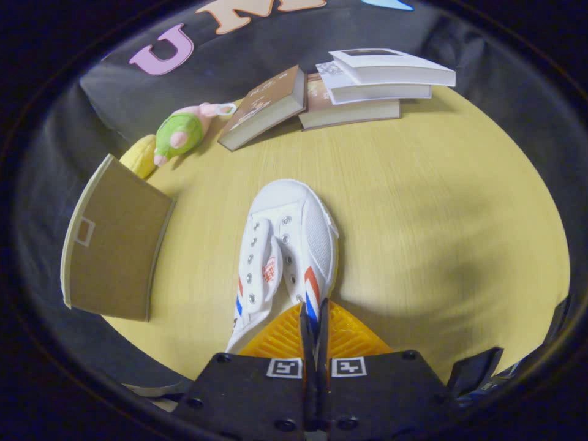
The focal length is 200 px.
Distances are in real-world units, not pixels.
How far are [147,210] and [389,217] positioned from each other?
0.368m

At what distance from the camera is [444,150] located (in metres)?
0.190

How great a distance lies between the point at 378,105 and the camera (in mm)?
236

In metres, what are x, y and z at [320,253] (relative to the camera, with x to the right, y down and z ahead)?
(0.019, 0.029, 0.149)

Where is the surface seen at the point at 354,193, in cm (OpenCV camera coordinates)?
(6.5, -3.4, 21.1)

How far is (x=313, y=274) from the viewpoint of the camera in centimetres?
13.8

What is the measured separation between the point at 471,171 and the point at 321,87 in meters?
0.316

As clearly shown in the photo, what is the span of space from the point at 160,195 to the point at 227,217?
0.169 m

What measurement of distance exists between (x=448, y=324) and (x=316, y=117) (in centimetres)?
35.1

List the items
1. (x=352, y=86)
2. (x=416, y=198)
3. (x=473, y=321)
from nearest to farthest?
(x=473, y=321) < (x=416, y=198) < (x=352, y=86)

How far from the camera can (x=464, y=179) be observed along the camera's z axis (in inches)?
6.47

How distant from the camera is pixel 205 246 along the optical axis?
0.265 meters

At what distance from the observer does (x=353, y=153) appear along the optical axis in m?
0.240

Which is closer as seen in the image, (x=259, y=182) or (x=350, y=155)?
(x=350, y=155)

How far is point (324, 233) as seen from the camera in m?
0.161

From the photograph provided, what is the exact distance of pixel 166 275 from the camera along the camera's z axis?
277 mm

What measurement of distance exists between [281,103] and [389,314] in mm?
335

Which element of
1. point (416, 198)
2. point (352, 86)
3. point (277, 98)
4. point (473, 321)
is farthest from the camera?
point (277, 98)

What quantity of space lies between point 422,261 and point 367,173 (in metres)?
0.129

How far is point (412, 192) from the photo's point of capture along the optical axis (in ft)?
0.607

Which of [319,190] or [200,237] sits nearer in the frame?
[319,190]

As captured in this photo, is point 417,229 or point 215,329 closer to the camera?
point 417,229

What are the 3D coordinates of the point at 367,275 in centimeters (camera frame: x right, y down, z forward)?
(6.7, 5.8, 16.8)
